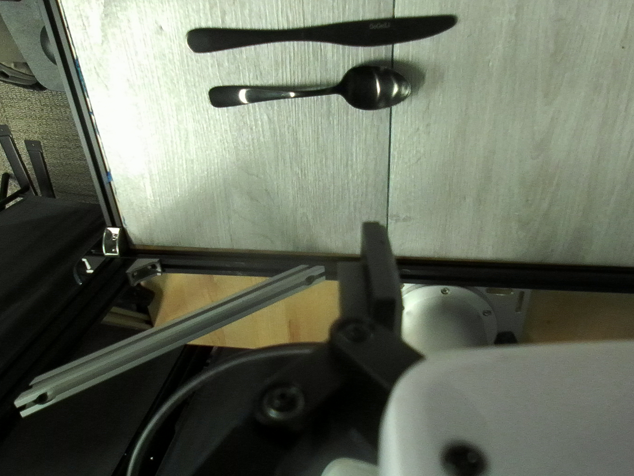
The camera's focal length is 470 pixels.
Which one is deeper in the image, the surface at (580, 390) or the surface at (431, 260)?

The surface at (431, 260)

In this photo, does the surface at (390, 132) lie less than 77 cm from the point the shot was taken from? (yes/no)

Yes

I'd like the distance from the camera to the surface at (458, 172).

Approx. 46.8 cm

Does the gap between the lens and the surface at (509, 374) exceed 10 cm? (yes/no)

No

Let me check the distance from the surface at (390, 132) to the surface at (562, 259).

Approx. 23.1 cm

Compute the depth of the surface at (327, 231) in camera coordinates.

Approx. 52.8 cm

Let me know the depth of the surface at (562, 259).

Approx. 50.0 cm

